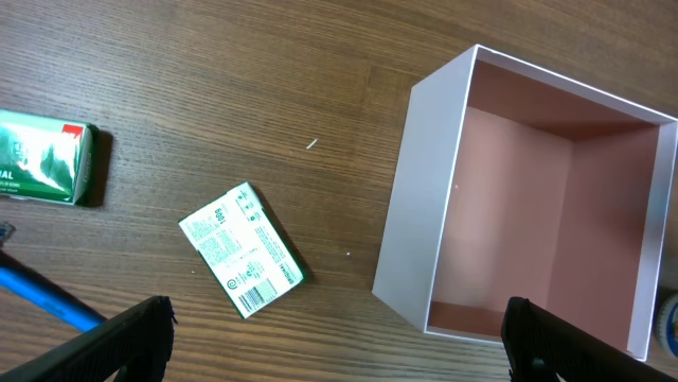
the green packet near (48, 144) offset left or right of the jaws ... Left: 188 millimetres
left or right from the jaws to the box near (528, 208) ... Right
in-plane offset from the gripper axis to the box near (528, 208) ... Right: 188 millimetres and down: 93 millimetres
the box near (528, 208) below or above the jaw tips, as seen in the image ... Above
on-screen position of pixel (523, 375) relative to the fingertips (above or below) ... Below
